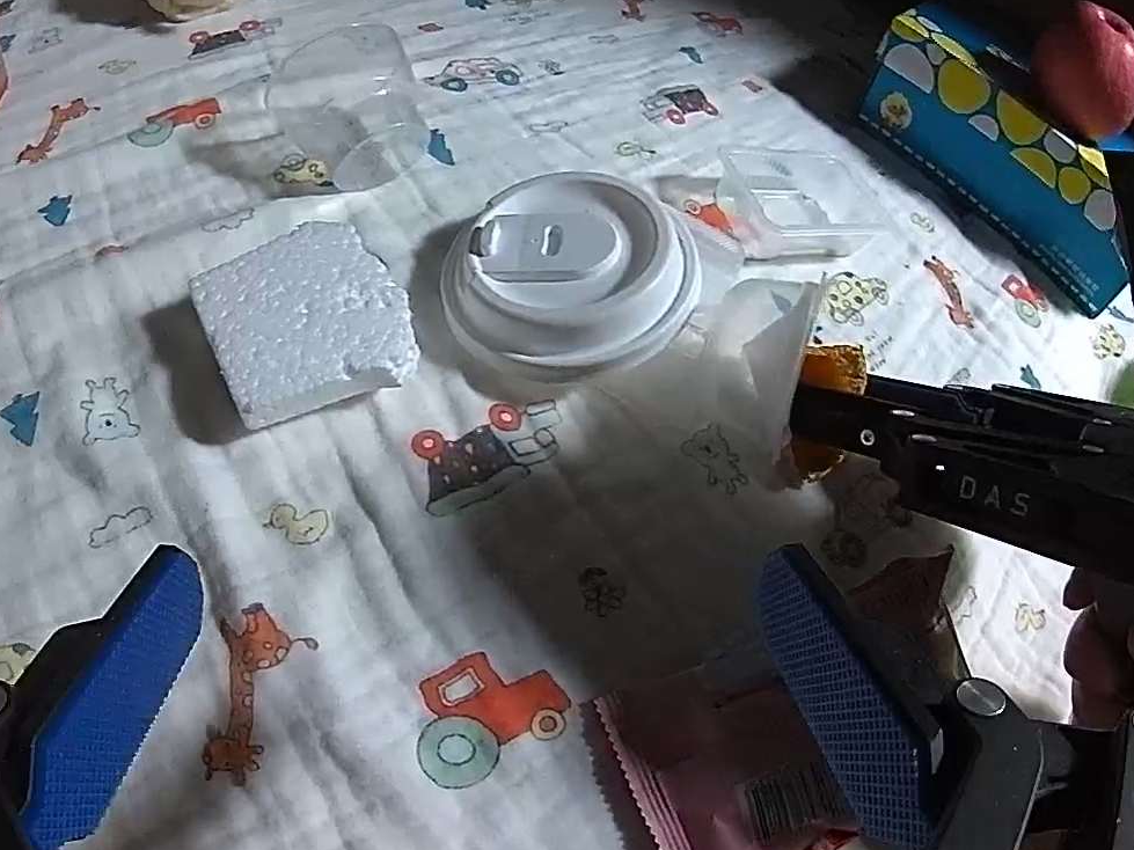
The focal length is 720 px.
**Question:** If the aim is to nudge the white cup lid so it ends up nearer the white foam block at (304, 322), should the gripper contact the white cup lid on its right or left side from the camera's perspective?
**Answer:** Right

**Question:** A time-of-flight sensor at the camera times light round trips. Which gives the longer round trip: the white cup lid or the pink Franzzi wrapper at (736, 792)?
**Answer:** The white cup lid

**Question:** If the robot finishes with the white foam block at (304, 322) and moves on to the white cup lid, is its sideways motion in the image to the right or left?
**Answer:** Right

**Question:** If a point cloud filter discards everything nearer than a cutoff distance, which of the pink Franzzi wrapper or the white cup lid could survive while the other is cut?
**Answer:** The white cup lid

